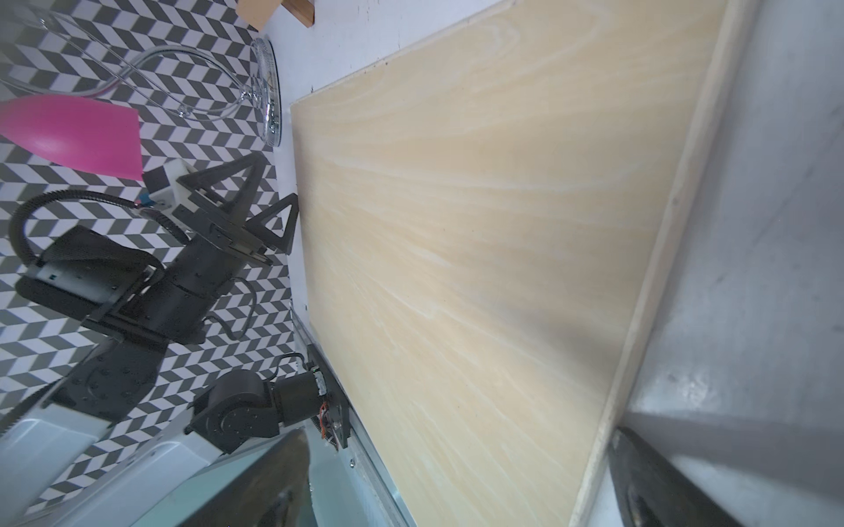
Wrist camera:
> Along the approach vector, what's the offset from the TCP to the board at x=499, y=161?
5.8 centimeters
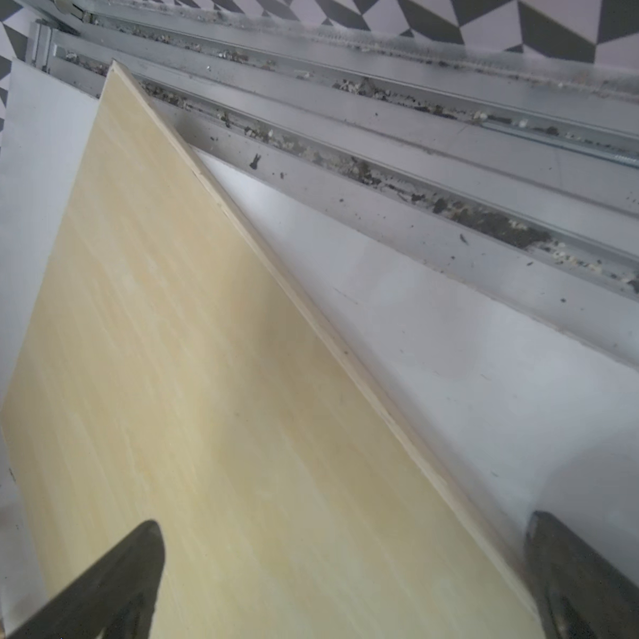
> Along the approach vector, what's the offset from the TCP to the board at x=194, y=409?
6.7 centimeters
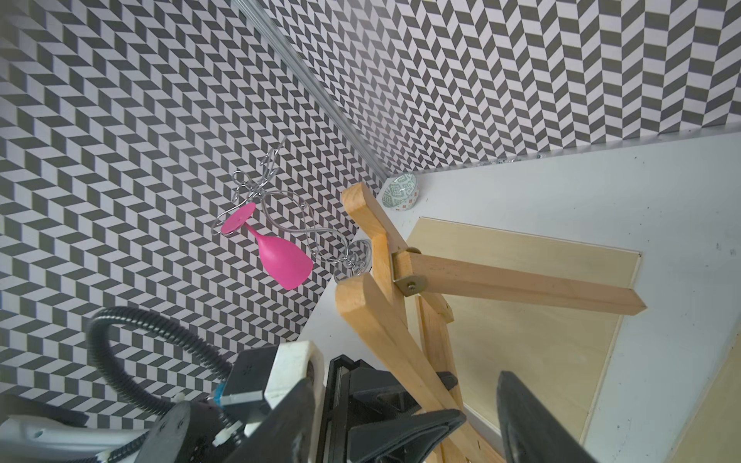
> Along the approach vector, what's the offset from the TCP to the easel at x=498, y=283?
8.8 centimeters
